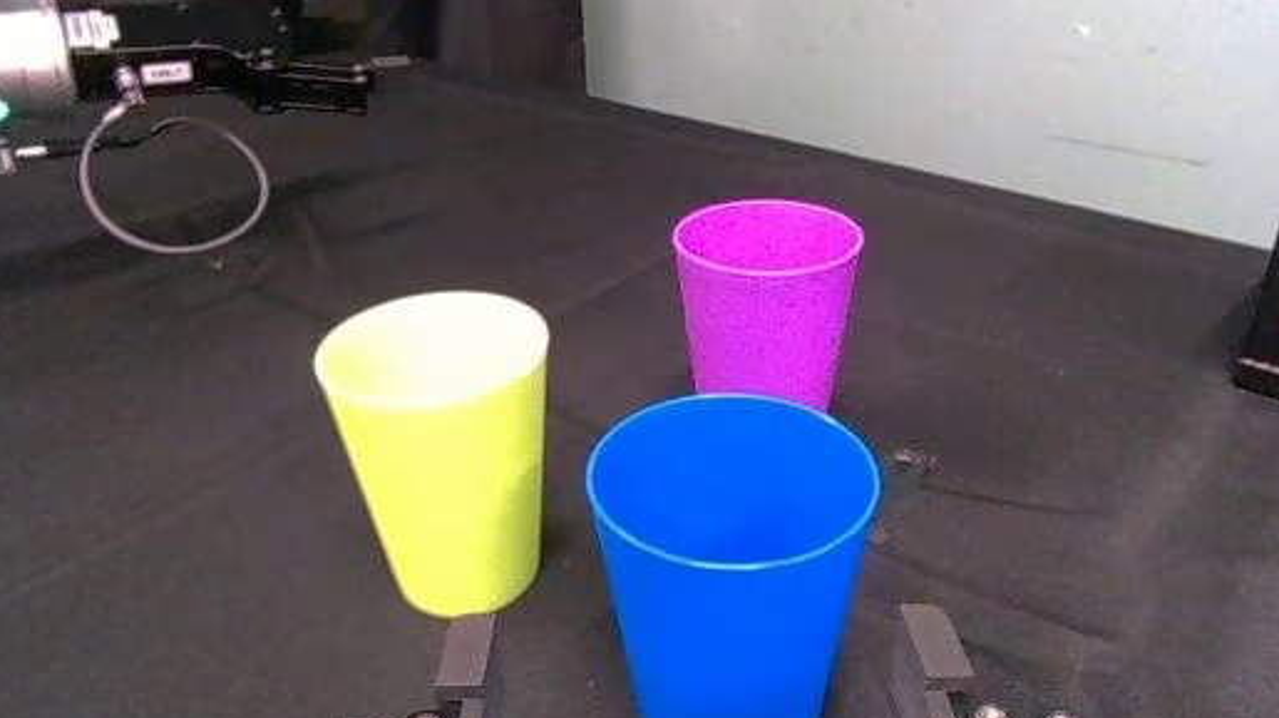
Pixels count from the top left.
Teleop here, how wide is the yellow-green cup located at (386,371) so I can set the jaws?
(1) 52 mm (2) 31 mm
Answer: (1)
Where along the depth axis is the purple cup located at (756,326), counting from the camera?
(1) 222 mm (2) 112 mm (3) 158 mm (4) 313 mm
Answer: (4)
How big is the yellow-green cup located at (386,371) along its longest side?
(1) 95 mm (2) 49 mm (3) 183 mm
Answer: (1)
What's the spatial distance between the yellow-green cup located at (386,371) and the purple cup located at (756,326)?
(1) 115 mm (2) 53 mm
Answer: (1)
